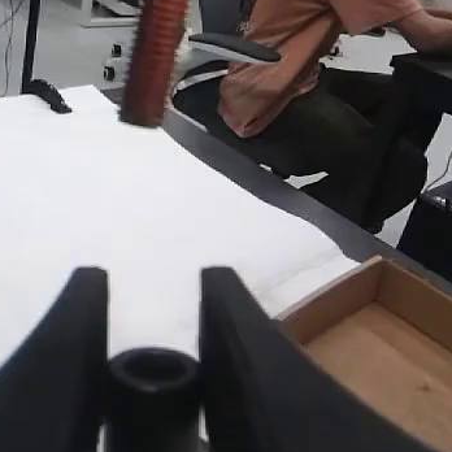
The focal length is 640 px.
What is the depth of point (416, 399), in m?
0.44
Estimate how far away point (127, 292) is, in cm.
48.4
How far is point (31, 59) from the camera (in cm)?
235.8
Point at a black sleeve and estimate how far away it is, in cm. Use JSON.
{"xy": [153, 399], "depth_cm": 9.9}
